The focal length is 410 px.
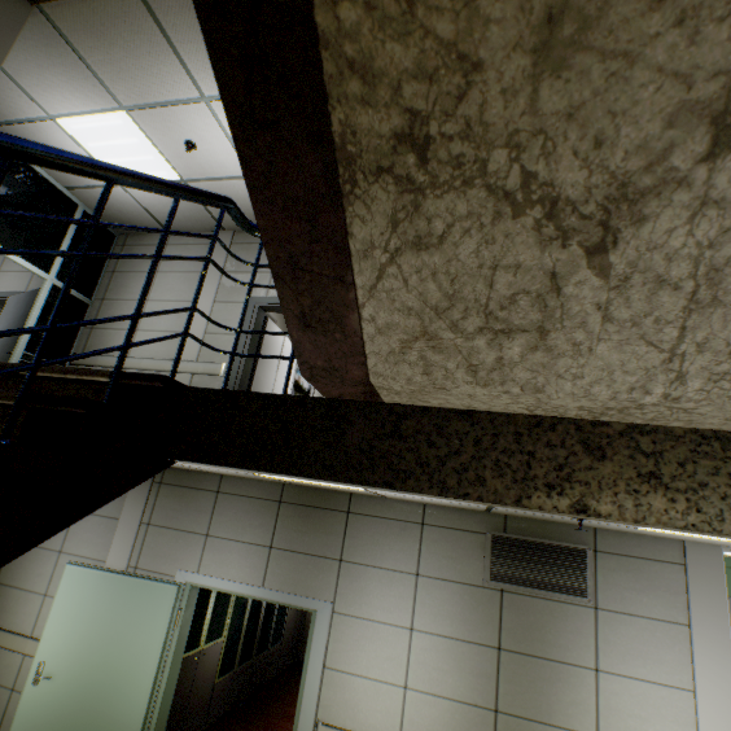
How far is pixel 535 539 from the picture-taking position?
12.9 feet

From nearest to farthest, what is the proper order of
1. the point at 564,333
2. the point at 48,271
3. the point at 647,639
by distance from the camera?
the point at 564,333, the point at 647,639, the point at 48,271

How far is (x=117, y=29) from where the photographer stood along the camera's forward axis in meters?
3.79

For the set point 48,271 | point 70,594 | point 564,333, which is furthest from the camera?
point 48,271

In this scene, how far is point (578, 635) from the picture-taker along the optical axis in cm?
360

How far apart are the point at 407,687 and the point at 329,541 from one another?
151 cm

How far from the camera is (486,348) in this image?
110 centimetres

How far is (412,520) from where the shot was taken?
4279 mm

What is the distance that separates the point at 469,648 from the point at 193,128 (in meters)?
6.02

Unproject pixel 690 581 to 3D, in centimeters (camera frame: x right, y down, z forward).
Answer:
(286, 190, 353)

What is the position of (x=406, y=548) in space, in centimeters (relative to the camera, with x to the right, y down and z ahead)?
(43, 190, 419)

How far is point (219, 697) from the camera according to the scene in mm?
5629

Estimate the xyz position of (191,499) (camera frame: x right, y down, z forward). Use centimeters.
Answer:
(-208, 162, 495)

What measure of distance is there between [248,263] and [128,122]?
3.88m

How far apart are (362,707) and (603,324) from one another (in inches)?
173

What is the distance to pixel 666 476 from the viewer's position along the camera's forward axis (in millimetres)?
1202

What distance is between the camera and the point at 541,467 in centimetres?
129

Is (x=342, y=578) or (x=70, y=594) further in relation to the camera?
(x=70, y=594)

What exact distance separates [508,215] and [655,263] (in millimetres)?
321

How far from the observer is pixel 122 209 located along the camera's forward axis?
6.25 metres

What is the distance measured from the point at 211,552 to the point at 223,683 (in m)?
2.59

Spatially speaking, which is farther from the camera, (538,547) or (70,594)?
(70,594)

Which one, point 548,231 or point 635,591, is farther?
point 635,591
